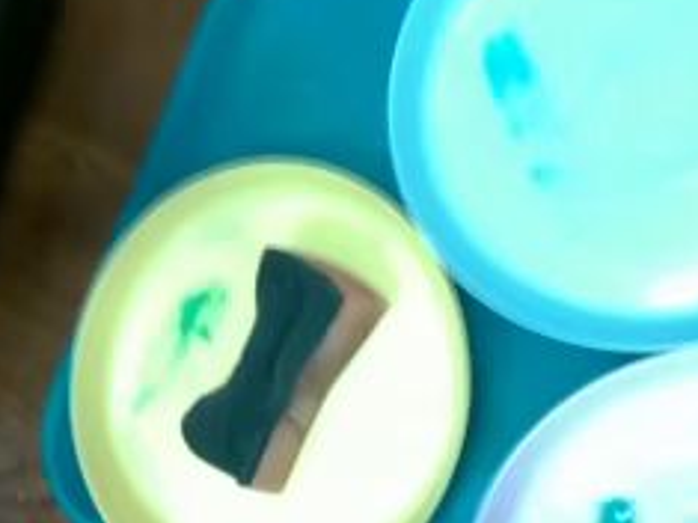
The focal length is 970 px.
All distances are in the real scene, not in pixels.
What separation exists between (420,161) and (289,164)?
0.06m

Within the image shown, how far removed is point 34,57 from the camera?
0.51m

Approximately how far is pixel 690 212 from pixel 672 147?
2.6 cm

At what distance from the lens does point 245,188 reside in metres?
0.43

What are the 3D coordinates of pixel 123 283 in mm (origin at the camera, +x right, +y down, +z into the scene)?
(-108, 11, 450)

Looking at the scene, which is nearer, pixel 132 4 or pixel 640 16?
pixel 640 16

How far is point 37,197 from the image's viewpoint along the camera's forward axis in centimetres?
49.8

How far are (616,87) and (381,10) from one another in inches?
4.38

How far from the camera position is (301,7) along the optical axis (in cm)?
45.2

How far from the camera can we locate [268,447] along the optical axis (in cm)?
39.3

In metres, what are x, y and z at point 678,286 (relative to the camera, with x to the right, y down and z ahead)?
(0.117, 0.009, 0.360)

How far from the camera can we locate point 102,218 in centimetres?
47.8

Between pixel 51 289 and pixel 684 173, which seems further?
pixel 51 289

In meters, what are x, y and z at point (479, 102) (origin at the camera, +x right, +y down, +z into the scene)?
(0.051, -0.064, 0.398)

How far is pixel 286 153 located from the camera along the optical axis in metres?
0.44

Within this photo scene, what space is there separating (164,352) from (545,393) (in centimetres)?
17.3

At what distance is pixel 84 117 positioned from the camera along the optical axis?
1.623 ft

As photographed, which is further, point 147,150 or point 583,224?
point 147,150

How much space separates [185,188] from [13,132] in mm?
132

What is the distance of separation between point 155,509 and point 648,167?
0.25 metres

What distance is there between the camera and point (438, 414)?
0.39 metres
